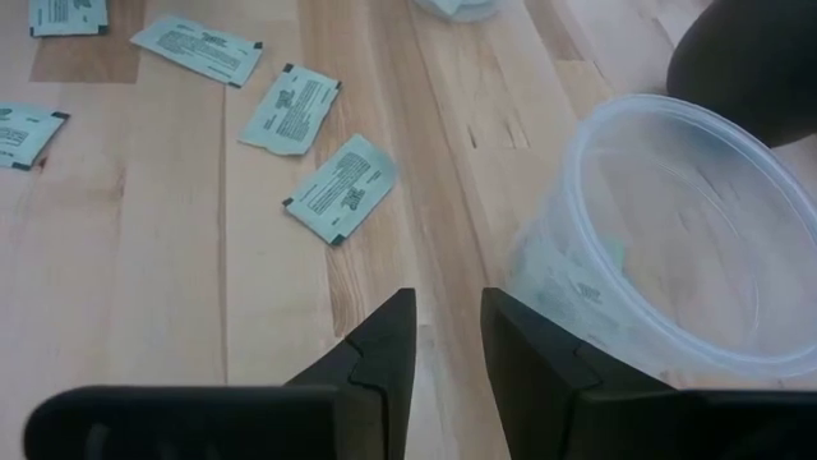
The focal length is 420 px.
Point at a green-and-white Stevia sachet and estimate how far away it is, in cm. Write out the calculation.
Pixel: (220, 55)
Edges: (142, 31), (254, 66)
Size in pixels = √((254 − 142)² + (66 − 31)²) = 117 px
True size ≈ 6.5 cm
Depth = focal length × true size / size in pixels = 420 × 6.5 / 117 = 23.3 cm
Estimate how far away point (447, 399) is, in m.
0.178
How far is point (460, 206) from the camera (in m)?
0.226
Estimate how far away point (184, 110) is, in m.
0.216
